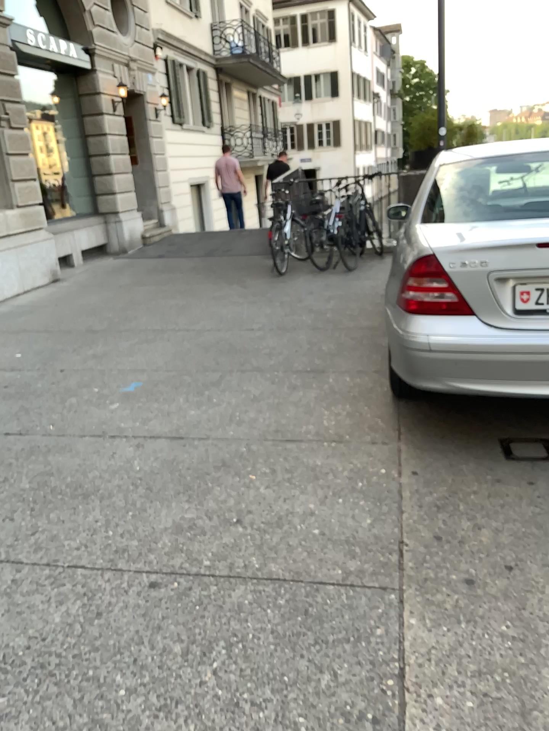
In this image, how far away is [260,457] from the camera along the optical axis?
309cm

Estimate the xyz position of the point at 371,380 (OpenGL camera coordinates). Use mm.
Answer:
(631, -108, -4047)

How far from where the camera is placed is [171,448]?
10.6ft

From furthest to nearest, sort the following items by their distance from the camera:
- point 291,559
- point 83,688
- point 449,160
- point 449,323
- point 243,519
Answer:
point 449,160, point 449,323, point 243,519, point 291,559, point 83,688

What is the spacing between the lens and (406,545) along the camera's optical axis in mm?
2312

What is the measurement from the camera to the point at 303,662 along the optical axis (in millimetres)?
1799

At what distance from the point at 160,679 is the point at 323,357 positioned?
9.83ft

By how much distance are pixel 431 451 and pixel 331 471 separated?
525 mm

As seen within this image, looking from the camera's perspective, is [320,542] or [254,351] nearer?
[320,542]

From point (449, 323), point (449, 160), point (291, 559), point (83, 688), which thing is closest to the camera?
point (83, 688)

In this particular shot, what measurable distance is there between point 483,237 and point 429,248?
0.24m

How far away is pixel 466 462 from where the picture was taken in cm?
291

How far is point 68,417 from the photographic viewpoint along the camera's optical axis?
3723 millimetres

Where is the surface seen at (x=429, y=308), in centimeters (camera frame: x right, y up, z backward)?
(69, 25, -279)

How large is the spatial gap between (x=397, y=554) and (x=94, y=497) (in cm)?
137

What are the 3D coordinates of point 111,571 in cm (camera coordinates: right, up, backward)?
(-60, -76, -226)

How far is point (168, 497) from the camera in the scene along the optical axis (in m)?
2.75

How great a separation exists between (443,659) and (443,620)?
0.17 m

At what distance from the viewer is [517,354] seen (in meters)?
2.59

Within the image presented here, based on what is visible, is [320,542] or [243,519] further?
[243,519]

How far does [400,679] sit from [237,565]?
74cm

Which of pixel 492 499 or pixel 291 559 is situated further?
pixel 492 499

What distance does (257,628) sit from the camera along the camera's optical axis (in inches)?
76.5
